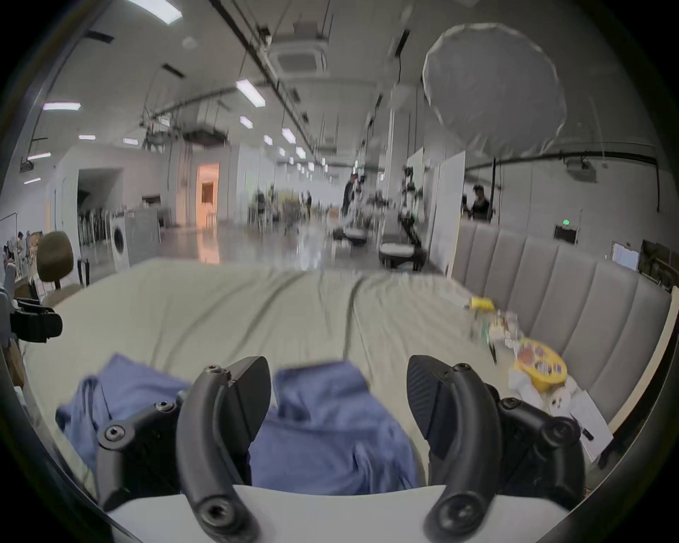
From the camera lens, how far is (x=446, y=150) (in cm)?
592.0

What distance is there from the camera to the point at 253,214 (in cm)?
646.3

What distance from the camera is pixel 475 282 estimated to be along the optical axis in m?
0.831

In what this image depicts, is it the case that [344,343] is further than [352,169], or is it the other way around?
[352,169]

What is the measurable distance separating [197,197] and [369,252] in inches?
263.30

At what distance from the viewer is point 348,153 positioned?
274.57 inches

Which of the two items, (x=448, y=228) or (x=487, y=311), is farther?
(x=448, y=228)

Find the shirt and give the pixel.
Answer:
[323,422]

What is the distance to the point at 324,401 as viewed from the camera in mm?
318

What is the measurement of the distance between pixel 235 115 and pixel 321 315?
844.3 centimetres

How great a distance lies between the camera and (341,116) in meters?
6.048

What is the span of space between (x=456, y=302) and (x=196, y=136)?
790.4 centimetres

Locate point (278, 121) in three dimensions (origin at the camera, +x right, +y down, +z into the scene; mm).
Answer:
(-2233, -5482, 5743)

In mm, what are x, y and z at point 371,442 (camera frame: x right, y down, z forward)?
(50, 273, 243)

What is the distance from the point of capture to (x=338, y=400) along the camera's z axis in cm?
32.2

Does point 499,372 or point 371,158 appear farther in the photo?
point 371,158

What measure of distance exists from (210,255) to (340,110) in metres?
6.615

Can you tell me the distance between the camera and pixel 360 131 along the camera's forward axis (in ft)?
21.451
